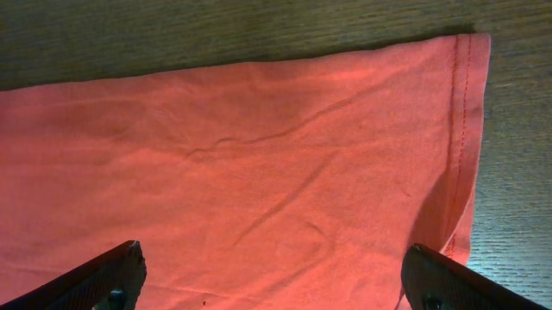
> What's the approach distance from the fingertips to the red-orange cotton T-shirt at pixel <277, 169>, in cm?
Looks like 8.5 cm.
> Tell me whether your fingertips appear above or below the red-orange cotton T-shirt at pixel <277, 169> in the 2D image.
In the 2D image, the fingertips are below the red-orange cotton T-shirt at pixel <277, 169>.
